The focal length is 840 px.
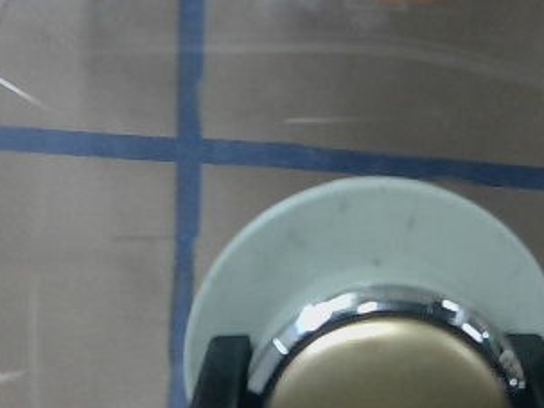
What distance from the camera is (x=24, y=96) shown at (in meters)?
0.33

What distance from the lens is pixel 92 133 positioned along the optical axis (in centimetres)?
33.1

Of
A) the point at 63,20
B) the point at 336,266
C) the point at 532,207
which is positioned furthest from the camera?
the point at 532,207

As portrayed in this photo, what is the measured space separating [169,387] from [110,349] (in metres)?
0.03

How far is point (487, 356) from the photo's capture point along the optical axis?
13.2 cm

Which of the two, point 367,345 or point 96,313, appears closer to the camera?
point 367,345

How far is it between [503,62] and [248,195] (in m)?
0.11

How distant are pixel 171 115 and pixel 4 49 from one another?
0.218 ft

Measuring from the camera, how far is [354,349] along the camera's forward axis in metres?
0.13

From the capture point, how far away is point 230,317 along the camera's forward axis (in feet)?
0.51

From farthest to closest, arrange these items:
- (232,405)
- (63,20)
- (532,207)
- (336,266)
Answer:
(532,207)
(63,20)
(336,266)
(232,405)

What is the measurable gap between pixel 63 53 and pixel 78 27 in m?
0.01

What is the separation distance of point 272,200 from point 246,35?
0.220 feet

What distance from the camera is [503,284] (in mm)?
154

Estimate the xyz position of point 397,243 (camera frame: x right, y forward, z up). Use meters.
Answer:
(0.023, 0.151, -0.007)

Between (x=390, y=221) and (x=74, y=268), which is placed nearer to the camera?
(x=390, y=221)

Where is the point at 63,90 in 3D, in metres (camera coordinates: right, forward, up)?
(-0.080, 0.326, 0.043)

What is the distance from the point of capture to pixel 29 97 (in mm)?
327

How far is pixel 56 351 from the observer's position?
1.195ft

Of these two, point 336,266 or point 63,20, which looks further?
point 63,20

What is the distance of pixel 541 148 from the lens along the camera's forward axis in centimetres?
33.1

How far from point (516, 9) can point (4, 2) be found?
191 millimetres

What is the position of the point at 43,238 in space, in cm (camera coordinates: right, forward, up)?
(-9.2, 34.7, -1.4)
